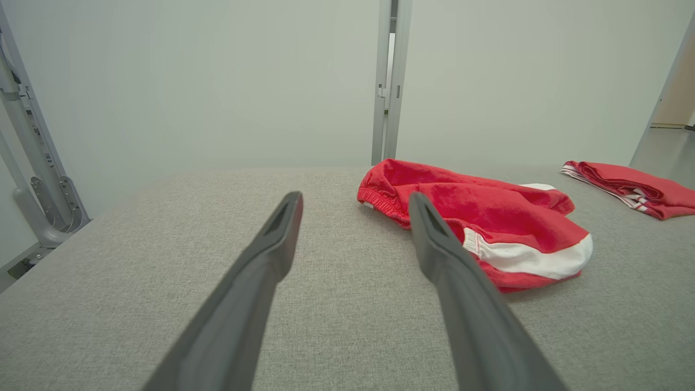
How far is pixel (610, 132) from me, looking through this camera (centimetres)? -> It's 90.6 cm away.
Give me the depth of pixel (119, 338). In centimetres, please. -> Close to 21.0 cm.
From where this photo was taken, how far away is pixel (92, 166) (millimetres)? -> Somewhere near 812 mm.
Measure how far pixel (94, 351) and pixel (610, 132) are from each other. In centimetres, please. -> I get 138.0 cm.
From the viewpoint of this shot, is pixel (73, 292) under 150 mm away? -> nope
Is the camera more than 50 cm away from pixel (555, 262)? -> nope
